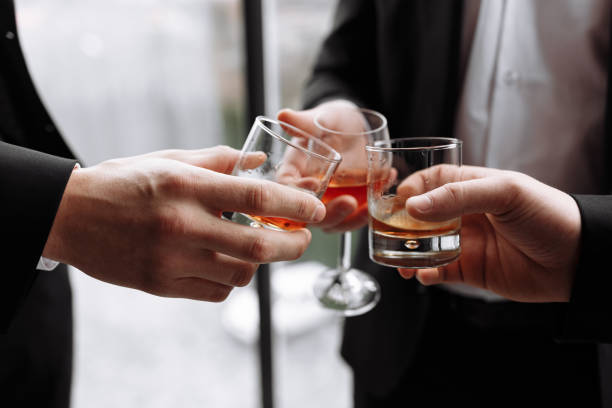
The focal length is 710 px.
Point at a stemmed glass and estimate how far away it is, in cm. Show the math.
Position in the image: (350, 183)
Opposite edges: (346, 315), (352, 107)
Size in pixels = sqrt((352 - 346)^2 + (315 - 107)^2) = 208 px
Real size ≈ 17.3 cm
Depth = focal length * real size / size in pixels = 710 * 17.3 / 208 = 59.1 cm
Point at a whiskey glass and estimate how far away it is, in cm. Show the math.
Position in the image: (394, 195)
Opposite edges: (407, 138), (410, 267)
Size in pixels = sqrt((410 - 407)^2 + (267 - 138)^2) = 129 px
Real size ≈ 8.7 cm
Depth = focal length * real size / size in pixels = 710 * 8.7 / 129 = 47.9 cm
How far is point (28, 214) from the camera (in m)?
0.42
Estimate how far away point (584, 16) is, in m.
0.60
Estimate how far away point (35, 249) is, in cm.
43.0
